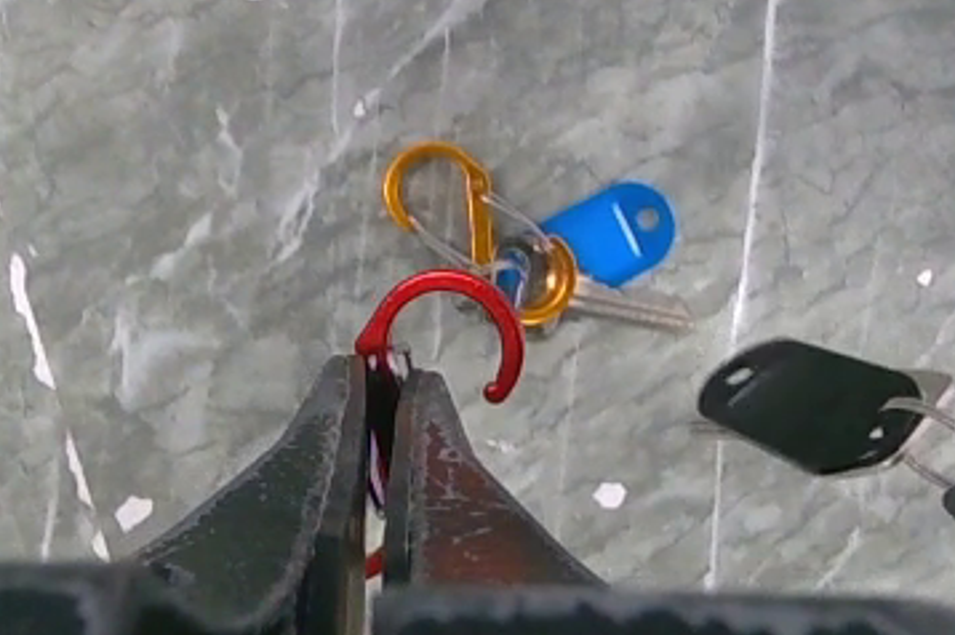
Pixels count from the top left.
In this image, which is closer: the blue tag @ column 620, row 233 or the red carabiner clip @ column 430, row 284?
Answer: In the depth comparison of the blue tag @ column 620, row 233 and the red carabiner clip @ column 430, row 284, the closer one is the red carabiner clip.
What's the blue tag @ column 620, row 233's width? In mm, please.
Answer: Width-wise, the blue tag @ column 620, row 233 comes in at 26 millimeters.
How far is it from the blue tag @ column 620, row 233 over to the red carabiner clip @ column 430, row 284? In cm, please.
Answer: The blue tag @ column 620, row 233 and the red carabiner clip @ column 430, row 284 are 11 centimeters apart.
